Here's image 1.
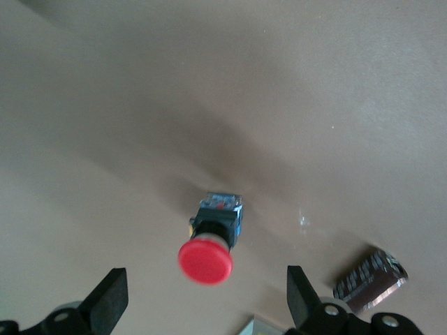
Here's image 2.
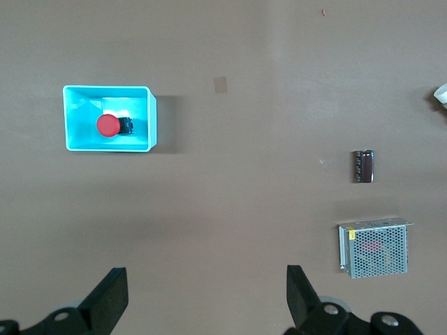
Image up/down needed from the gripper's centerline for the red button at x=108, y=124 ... up
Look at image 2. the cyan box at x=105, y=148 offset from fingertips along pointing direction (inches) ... 12.5
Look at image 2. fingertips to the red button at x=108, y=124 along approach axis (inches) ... 11.3
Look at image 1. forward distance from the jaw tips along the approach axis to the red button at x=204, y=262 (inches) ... 0.8
